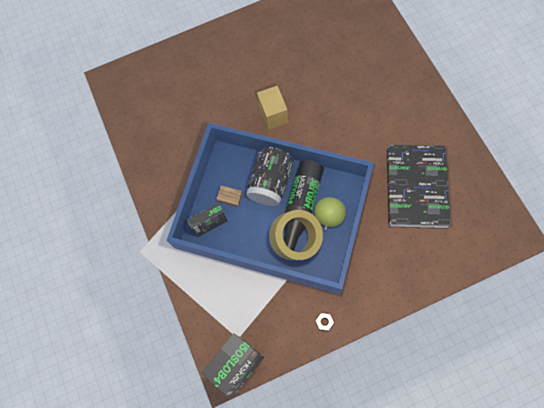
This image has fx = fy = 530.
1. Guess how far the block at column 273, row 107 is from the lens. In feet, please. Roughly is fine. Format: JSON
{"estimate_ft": 4}
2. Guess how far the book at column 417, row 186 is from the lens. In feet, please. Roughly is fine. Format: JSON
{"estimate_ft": 4}
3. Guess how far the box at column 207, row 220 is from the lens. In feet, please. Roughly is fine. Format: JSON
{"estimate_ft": 4}
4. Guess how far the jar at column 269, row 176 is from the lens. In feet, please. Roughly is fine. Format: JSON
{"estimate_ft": 4}
